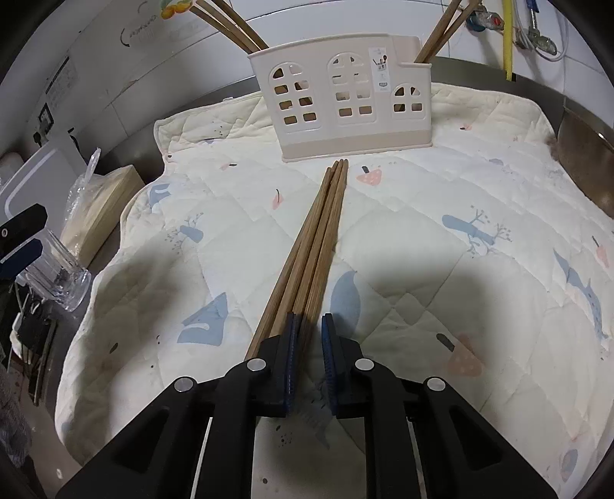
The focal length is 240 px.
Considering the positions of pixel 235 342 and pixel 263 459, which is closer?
pixel 263 459

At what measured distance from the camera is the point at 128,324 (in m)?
0.17

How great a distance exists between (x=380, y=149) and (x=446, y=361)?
23.3 centimetres

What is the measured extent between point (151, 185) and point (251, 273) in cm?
29.1

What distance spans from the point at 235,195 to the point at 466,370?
10.26 inches

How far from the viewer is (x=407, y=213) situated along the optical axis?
0.17 metres

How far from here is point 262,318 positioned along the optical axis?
13.9 centimetres

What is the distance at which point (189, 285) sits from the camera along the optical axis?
17.9cm

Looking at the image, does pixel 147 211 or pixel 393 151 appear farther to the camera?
pixel 147 211

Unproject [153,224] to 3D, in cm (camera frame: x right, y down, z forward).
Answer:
(-19.9, -4.8, 26.0)

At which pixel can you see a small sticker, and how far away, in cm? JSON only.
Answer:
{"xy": [380, 69], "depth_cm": 17.2}

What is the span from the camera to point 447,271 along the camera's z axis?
13.4 centimetres

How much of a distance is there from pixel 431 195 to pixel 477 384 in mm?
155

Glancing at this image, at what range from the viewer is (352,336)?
0.404ft

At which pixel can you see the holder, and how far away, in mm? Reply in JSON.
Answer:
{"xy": [341, 100], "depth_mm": 206}

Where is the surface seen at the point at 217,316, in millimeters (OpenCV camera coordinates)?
(-62, 38, 153)

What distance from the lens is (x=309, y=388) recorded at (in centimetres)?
11.1

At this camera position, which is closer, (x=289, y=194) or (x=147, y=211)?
(x=289, y=194)

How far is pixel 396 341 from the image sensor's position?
0.379ft
